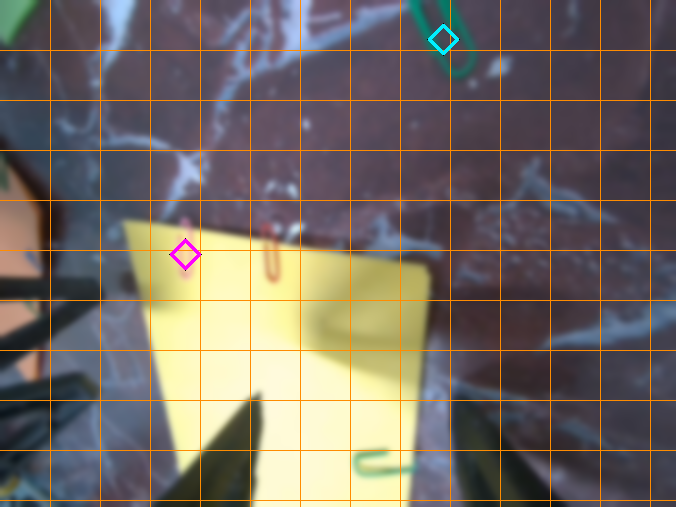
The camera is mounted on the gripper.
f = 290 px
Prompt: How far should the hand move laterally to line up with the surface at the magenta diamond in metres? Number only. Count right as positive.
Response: -0.080

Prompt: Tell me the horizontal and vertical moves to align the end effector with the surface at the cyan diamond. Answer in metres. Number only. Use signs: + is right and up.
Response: +0.022, +0.100

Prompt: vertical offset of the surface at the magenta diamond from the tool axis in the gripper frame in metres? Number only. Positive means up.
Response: +0.026

